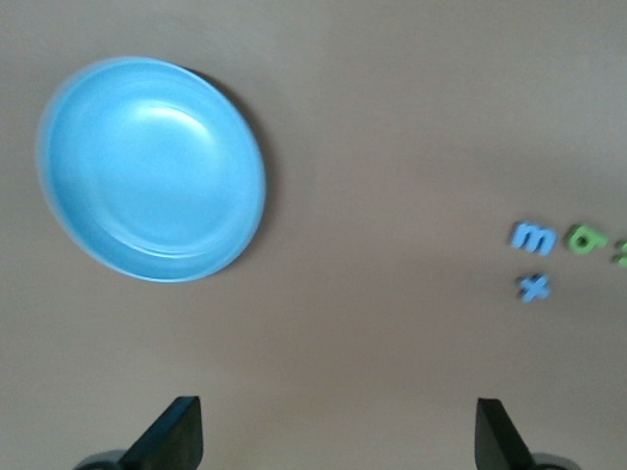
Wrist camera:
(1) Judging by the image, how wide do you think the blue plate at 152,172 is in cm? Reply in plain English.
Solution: Edge to edge, the blue plate at 152,172 spans 20.1cm.
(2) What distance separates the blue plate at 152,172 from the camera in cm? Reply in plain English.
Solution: From where the picture was taken, the blue plate at 152,172 is about 42.9cm away.
